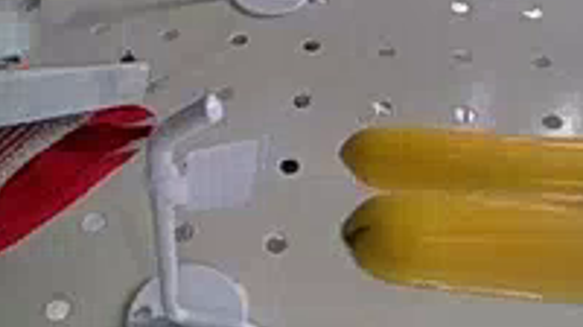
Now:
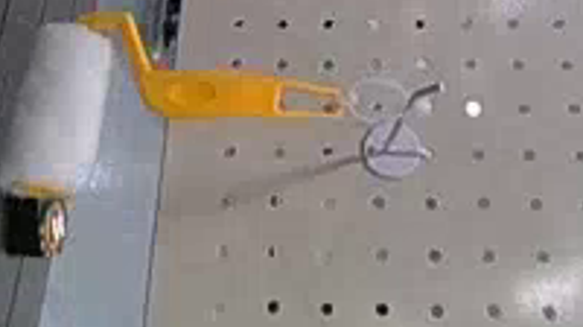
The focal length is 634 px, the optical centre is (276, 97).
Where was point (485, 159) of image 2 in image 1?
[400, 6]
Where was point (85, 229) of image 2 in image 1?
out of view
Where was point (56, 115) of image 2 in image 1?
out of view
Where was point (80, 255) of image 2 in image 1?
out of view
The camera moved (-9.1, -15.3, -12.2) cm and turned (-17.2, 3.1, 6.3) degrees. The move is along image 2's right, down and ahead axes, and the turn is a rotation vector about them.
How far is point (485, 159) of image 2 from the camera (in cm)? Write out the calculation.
In image 1: (400, 6)
Lens distortion: small
With the camera's turn undone = (400, 6) rotated by (17.2, -3.1, -6.3) degrees = (352, -214)
Parallax in y = -214 - 159 = -373 px
Pixels from centre = -214 - 97 = -311 px
Depth = (focal length * move down - pixels from centre * move ahead) / parallax = (634 * (-15.3) - (-311) * (-12.2)) / (-373) = (-9700.2 - 3794.2) / (-373) = -13494.4 / (-373) = 36.2 cm
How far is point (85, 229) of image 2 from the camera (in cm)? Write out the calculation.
In image 1: out of view, so can't triangulate
Depth by eye: about 136.5 cm
